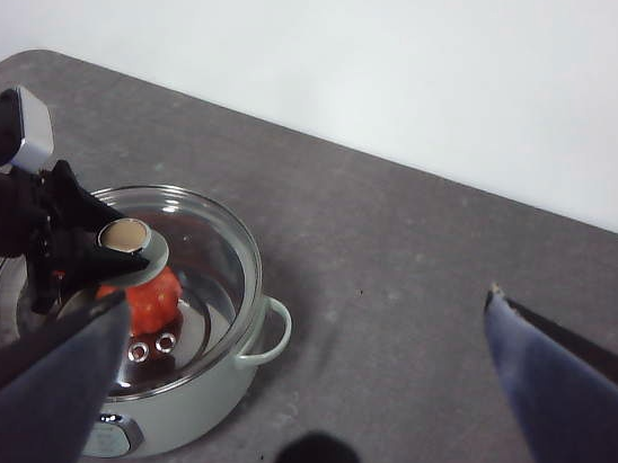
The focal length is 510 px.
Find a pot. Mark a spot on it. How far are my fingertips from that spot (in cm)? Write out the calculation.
Where the fingertips would meet: at (308, 303), depth ~ 13.4 cm
Pot: at (176, 388), depth ~ 41.3 cm
Ahead = object depth - fingertip depth = 41.3 - 13.4 = 27.9 cm
Right of the fingertips ~ -10.7 cm
Down from the fingertips ~ 12.2 cm
Straight-line distance = sqrt(ahead**2 + right**2 + down**2) = sqrt(27.9**2 + (-10.7)**2 + 12.2**2) = 32.3 cm
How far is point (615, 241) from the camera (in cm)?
78.8
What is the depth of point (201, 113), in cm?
92.3
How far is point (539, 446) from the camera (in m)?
0.11
